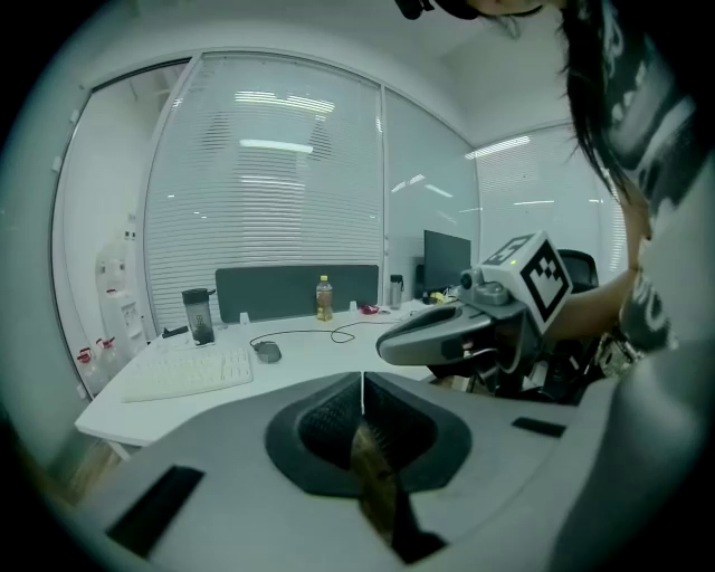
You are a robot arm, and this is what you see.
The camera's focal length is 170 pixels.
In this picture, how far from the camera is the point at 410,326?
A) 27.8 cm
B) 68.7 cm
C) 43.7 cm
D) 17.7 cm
D
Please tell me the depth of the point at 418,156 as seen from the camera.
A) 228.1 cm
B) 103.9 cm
B
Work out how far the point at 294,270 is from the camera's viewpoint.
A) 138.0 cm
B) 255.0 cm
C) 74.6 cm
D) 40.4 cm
C
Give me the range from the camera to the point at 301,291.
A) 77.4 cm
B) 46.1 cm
A
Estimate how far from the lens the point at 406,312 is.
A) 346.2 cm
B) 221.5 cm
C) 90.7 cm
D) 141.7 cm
C
